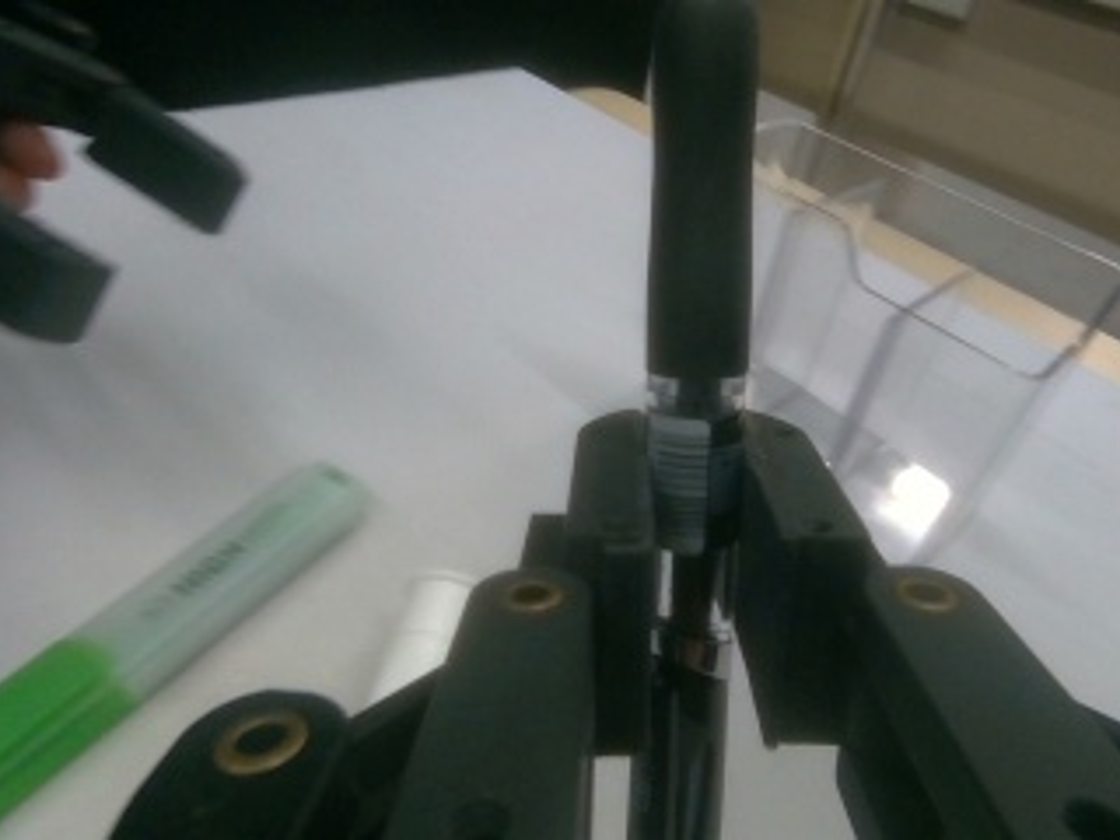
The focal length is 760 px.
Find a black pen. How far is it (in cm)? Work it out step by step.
Pixel: (705, 225)
Opposite edges: (649, 418), (740, 421)
Span in pixels = √((740 − 649)² + (421 − 418)²) = 91 px
True span ≈ 1.1 cm
Depth = focal length × true span ÷ span in pixels = 760 × 1.1 ÷ 91 = 9.2 cm
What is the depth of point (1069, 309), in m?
0.24
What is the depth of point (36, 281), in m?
0.15
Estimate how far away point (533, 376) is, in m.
0.31
